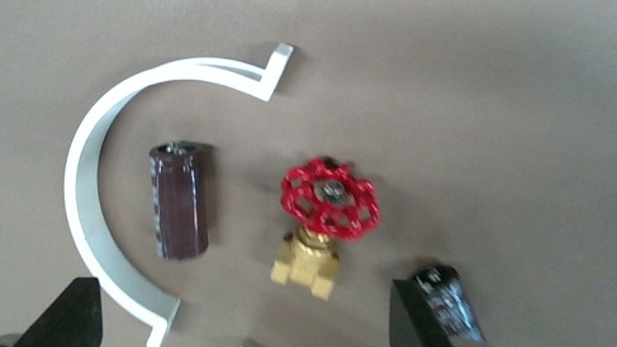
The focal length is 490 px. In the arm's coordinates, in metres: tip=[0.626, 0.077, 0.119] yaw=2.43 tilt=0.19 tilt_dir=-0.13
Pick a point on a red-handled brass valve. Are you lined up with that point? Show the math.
Red-handled brass valve: pixel (330, 200)
Spot straight below the gripper: (280, 216)
Offset right in the picture ~ 0.023 m
Offset up in the picture ~ 0.007 m
Picture right, in the arm's axes = (cos(yaw), sin(yaw)) = (cos(2.43), sin(2.43)) = (-0.757, 0.653)
Picture up, in the arm's axes = (-sin(yaw), cos(yaw)) = (-0.653, -0.757)
Move = offset right * picture right + offset up * picture up = 0.023 * (-0.757, 0.653) + 0.007 * (-0.653, -0.757) = (-0.022, 0.010) m
Goal = tip + move = (0.626, 0.077) + (-0.022, 0.010) = (0.604, 0.087) m
Length of the move = sqrt((-0.022)**2 + 0.010**2) = 0.024 m
Lined up (within 0.02 m)? 0.024 >= 0.02, so no
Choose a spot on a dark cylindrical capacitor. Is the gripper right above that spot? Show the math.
Dark cylindrical capacitor: pixel (178, 200)
Spot straight below the gripper: (280, 216)
Offset right in the picture ~ -0.058 m
Offset up in the picture ~ 0.000 m
Picture right, in the arm's axes = (cos(yaw), sin(yaw)) = (cos(2.43), sin(2.43)) = (-0.757, 0.653)
Picture up, in the arm's axes = (-sin(yaw), cos(yaw)) = (-0.653, -0.757)
Move = offset right * picture right + offset up * picture up = -0.058 * (-0.757, 0.653) + 0.000 * (-0.653, -0.757) = (0.044, -0.038) m
Goal = tip + move = (0.626, 0.077) + (0.044, -0.038) = (0.670, 0.039) m
Length of the move = sqrt(0.044**2 + (-0.038)**2) = 0.058 m
Lined up (within 0.02 m)? 0.058 >= 0.02, so no
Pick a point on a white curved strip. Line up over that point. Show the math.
White curved strip: pixel (84, 190)
Spot straight below the gripper: (280, 216)
Offset right in the picture ~ -0.122 m
Offset up in the picture ~ -0.001 m
Picture right, in the arm's axes = (cos(yaw), sin(yaw)) = (cos(2.43), sin(2.43)) = (-0.757, 0.653)
Picture up, in the arm's axes = (-sin(yaw), cos(yaw)) = (-0.653, -0.757)
Move = offset right * picture right + offset up * picture up = -0.122 * (-0.757, 0.653) + (-0.001) * (-0.653, -0.757) = (0.093, -0.079) m
Goal = tip + move = (0.626, 0.077) + (0.093, -0.079) = (0.719, -0.002) m
Length of the move = sqrt(0.093**2 + (-0.079)**2) = 0.122 m
Lined up to begin with (within 0.02 m)? 0.122 >= 0.02, so no
